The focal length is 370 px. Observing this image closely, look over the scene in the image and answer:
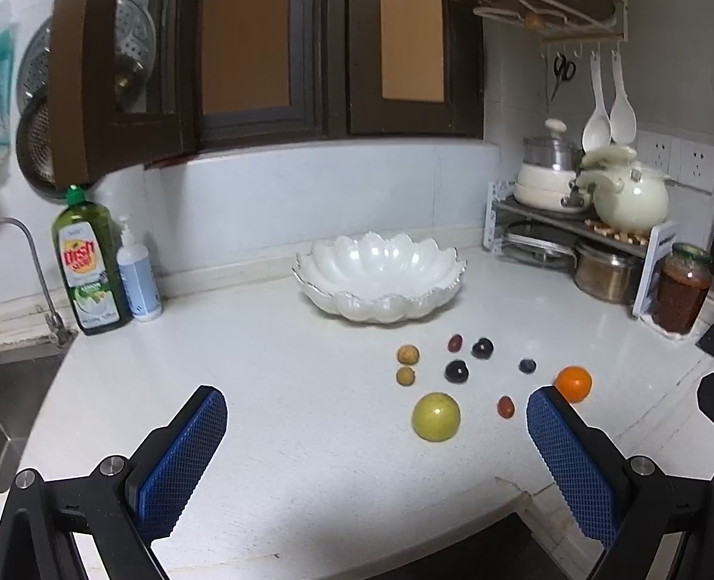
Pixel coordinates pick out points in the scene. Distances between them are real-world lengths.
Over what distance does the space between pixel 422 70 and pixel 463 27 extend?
6.63 inches

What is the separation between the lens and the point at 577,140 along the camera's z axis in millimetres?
623

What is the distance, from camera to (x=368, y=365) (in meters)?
0.455

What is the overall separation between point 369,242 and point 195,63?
0.549 metres

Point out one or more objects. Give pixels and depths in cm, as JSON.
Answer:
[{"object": "yellow-green apple", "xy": [436, 417], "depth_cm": 32.6}, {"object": "small red fruit", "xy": [506, 405], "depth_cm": 35.8}, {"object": "white scalloped bowl", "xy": [381, 276], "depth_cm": 68.0}, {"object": "pump bottle", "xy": [138, 270], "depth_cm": 52.8}, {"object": "dish soap bottle", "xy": [87, 261], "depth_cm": 47.6}]

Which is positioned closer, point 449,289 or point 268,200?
point 449,289

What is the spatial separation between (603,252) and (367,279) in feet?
1.448

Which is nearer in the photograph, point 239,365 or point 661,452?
point 661,452

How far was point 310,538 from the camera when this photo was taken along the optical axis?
0.244m

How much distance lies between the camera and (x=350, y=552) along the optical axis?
231mm

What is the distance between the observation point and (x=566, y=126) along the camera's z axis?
0.640 meters

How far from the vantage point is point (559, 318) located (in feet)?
1.759

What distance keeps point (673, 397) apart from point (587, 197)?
0.445 m

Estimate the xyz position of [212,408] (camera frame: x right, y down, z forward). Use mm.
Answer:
(-44, 35, 100)

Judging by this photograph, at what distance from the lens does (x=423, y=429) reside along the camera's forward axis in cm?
33.0

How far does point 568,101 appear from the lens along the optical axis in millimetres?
610

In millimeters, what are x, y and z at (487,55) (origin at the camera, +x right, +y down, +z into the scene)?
(312, -574, 717)

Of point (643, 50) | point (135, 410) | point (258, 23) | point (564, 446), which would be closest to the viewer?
point (564, 446)
